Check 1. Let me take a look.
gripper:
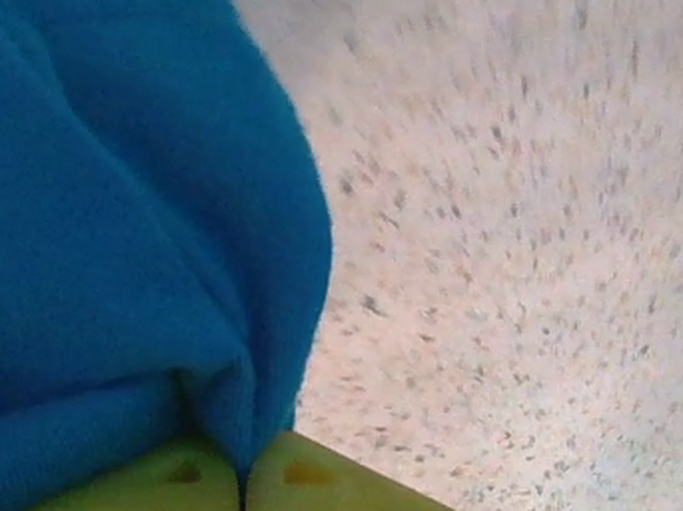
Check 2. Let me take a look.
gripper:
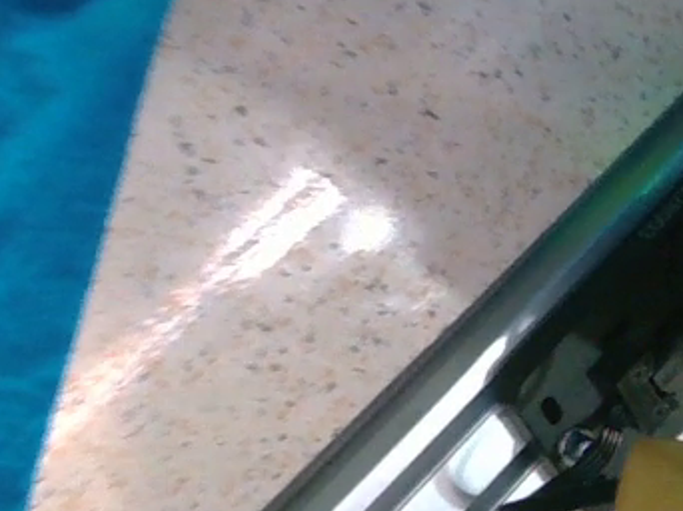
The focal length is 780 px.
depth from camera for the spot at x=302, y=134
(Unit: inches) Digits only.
8.4
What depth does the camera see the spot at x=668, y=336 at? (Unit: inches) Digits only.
11.1
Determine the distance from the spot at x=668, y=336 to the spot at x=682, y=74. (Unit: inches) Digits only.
3.5
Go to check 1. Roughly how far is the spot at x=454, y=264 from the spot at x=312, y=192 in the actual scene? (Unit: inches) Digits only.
4.3
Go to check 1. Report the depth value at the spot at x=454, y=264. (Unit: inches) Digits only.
8.5
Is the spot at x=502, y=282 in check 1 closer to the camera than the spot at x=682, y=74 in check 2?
Yes
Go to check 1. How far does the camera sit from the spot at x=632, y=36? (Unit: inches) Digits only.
9.3
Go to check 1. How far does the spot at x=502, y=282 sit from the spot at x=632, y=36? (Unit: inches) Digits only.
3.2
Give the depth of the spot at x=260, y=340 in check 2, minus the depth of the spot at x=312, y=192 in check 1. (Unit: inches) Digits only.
4.1
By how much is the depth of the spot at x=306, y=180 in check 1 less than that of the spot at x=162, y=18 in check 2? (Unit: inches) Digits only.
2.7
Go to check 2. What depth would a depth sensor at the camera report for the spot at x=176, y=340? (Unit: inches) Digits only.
8.2
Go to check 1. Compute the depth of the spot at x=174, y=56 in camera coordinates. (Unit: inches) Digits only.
4.8
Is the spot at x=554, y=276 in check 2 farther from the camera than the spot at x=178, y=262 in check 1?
Yes
